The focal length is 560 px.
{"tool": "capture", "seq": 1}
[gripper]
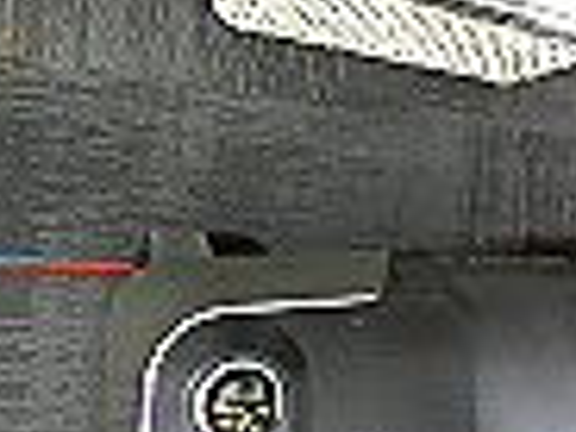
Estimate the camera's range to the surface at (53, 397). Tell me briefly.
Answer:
Estimated at 573 mm.
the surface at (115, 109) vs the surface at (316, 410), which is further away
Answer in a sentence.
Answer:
The surface at (115, 109) is further away.
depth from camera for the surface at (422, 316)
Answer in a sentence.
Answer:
Its depth is about 390 mm.
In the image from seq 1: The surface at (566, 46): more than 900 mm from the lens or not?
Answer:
no
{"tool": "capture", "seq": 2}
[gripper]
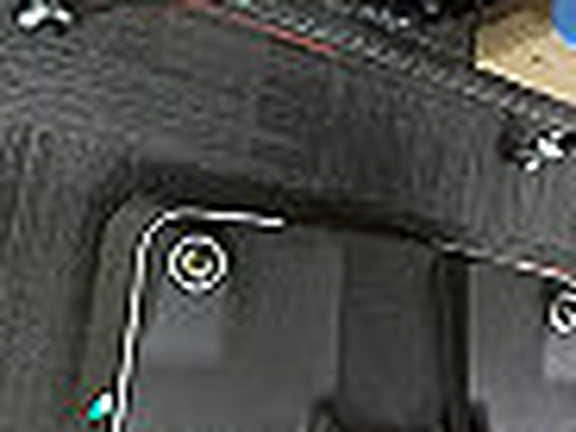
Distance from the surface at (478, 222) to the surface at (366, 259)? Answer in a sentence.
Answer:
I get 475 mm.
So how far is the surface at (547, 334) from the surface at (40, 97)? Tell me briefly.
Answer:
Looks like 784 mm.
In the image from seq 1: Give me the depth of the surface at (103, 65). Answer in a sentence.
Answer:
The camera is 577 mm from the surface at (103, 65).
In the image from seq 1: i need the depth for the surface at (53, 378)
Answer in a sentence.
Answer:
I'd estimate 573 mm.
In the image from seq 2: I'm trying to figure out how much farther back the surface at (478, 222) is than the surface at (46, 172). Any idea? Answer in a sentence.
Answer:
The surface at (478, 222) is farther by 311 mm.
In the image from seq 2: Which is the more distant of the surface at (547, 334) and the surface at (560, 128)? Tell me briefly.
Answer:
the surface at (560, 128)
